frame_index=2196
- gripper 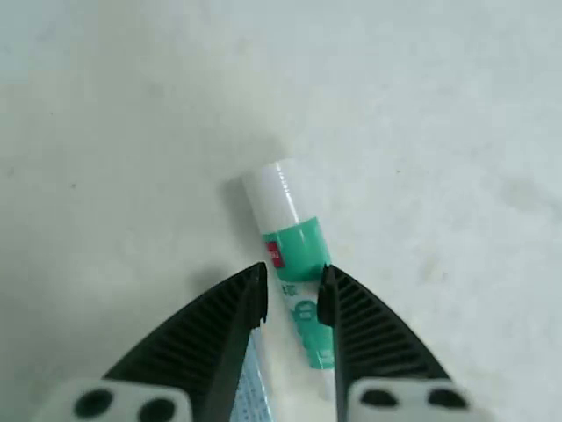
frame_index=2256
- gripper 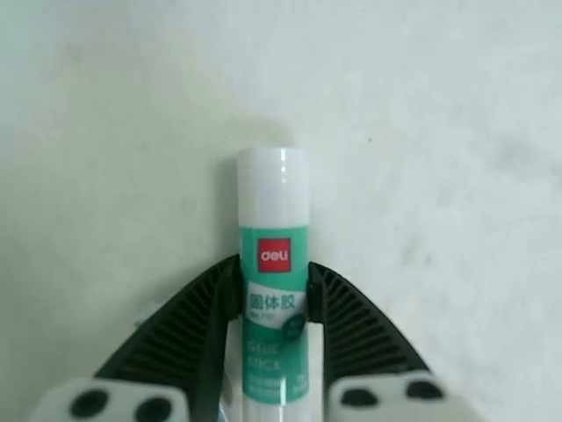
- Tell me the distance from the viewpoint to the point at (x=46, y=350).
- About 0.147 metres.
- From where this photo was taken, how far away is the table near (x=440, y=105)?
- About 0.142 metres.
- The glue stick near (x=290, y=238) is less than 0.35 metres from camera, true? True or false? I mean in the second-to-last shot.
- True.
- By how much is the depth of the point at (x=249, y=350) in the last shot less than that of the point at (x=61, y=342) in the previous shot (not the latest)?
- 0.034 metres.
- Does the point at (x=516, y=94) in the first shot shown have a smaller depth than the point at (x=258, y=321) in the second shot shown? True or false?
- False.
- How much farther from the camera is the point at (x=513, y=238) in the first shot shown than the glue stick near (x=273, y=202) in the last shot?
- 0.040 metres.
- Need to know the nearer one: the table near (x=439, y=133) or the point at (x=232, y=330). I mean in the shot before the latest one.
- The point at (x=232, y=330).
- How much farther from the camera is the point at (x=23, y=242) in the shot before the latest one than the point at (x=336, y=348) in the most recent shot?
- 0.065 metres.
